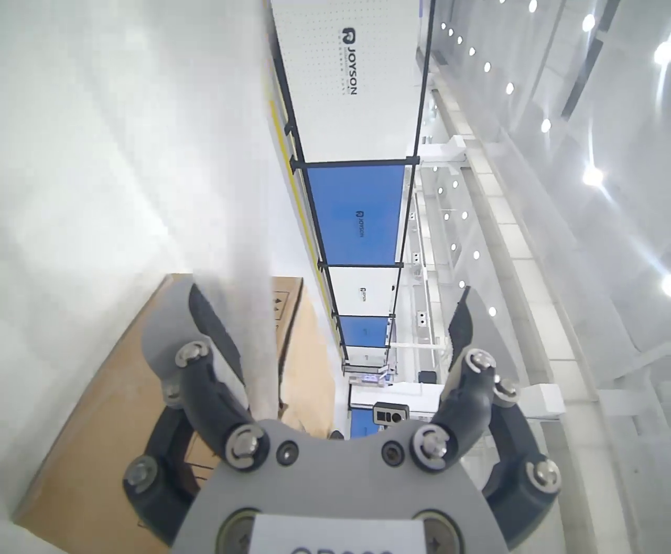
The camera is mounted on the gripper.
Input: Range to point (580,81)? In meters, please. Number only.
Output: 3.30
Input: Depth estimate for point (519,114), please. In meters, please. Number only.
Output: 4.91
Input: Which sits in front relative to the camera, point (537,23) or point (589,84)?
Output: point (589,84)
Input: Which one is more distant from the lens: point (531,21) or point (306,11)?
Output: point (531,21)
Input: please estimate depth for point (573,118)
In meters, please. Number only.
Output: 3.68
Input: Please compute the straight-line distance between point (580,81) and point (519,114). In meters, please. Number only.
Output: 1.67
